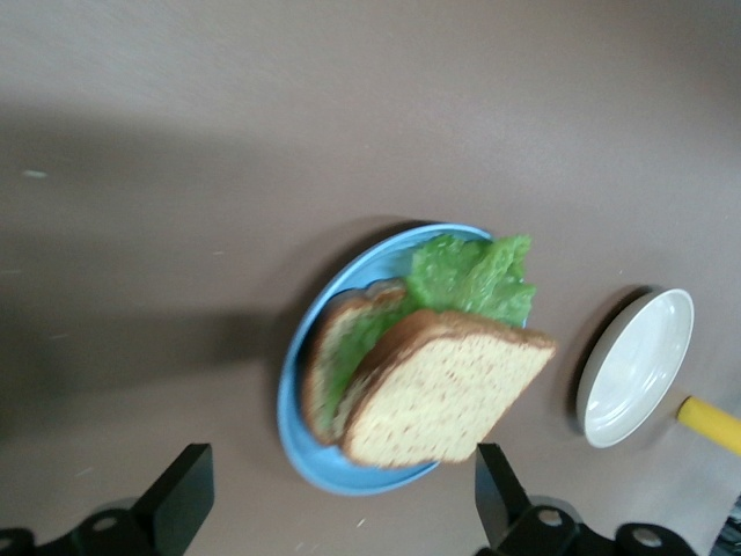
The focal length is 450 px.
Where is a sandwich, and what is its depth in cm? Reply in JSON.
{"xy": [420, 358], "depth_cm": 24.4}
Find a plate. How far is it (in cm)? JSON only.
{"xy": [631, 367], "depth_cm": 54.5}
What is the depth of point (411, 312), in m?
0.278
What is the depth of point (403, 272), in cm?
29.0
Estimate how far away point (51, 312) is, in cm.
19.9
